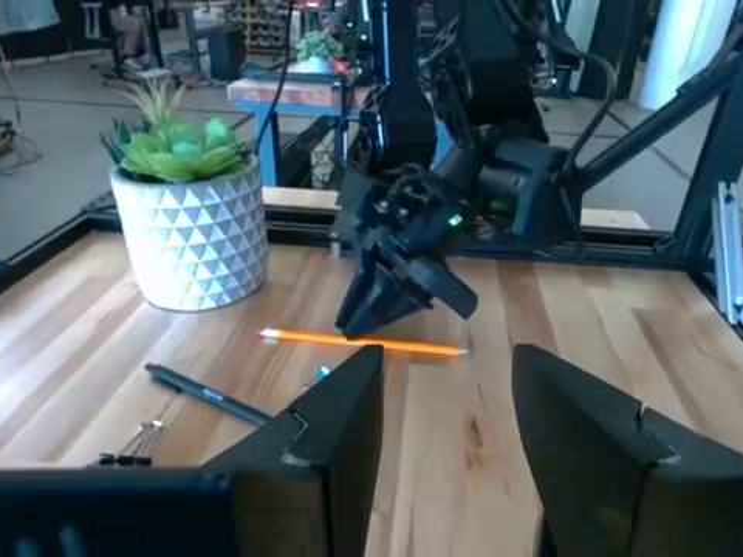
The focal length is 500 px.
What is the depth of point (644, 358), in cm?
45.0
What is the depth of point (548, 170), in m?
0.37
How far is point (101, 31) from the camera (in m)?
5.13
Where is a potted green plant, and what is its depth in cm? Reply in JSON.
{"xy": [183, 177], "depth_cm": 42.0}
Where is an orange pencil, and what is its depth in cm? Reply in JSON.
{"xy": [273, 333], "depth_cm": 45.6}
